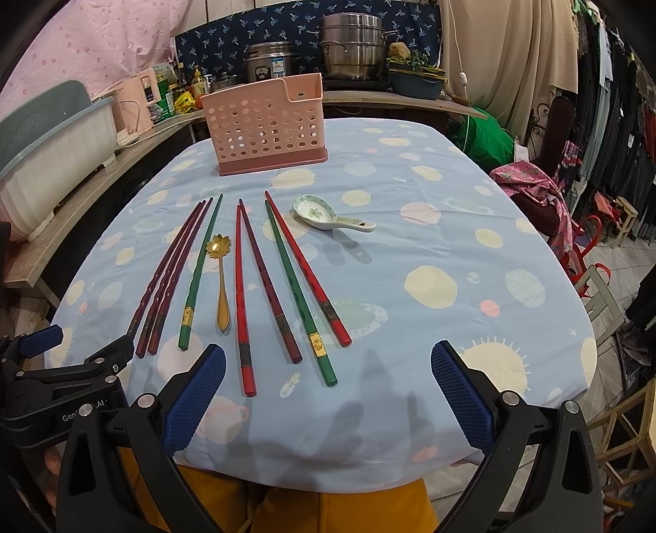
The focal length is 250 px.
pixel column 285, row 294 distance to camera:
0.210 meters
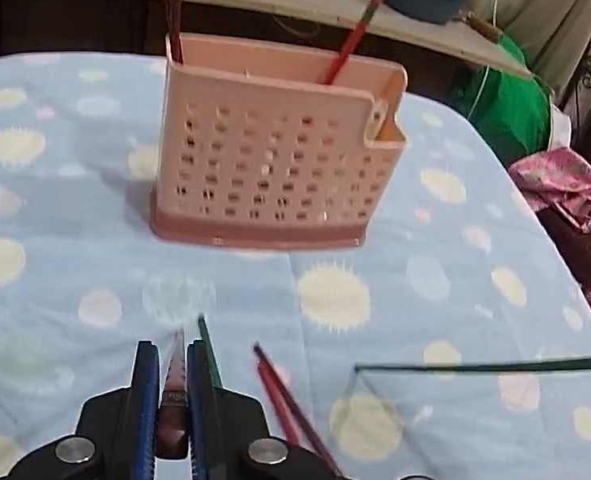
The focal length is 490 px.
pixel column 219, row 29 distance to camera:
0.846 meters
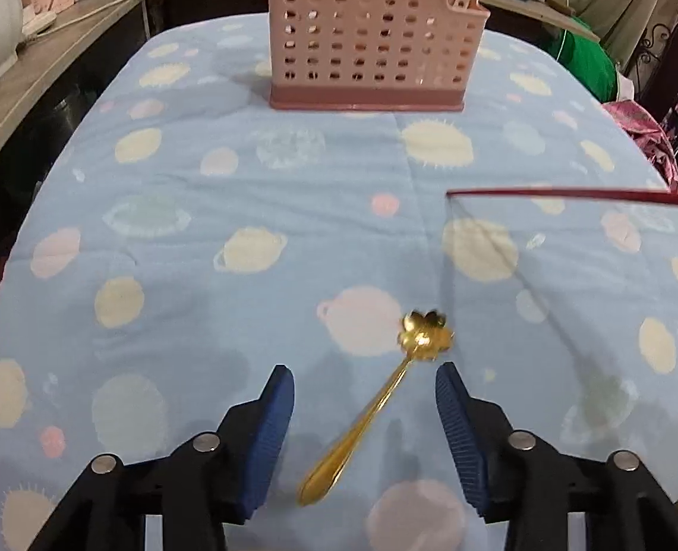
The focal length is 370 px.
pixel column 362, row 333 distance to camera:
0.193 meters
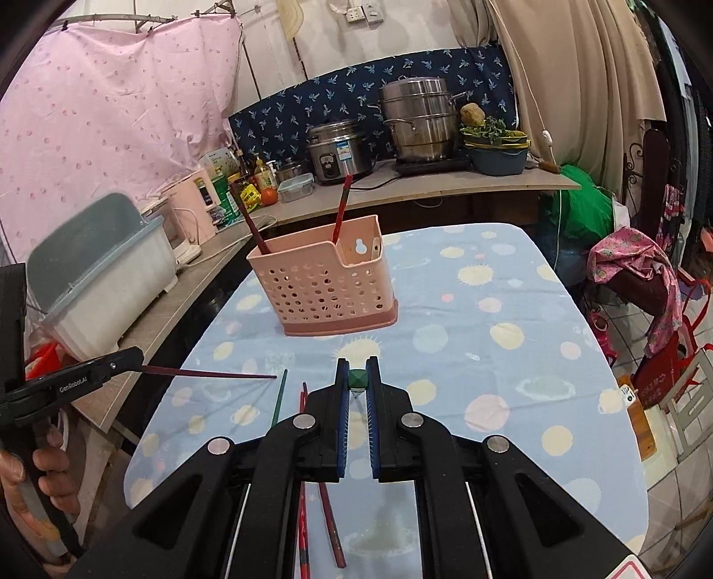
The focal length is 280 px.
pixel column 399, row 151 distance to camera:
0.928 meters
